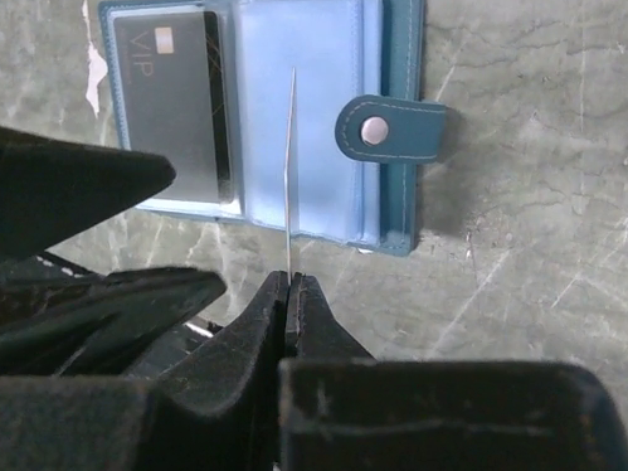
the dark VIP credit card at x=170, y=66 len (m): 0.09
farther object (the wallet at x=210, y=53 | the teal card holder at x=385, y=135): wallet
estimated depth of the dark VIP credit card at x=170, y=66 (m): 0.25
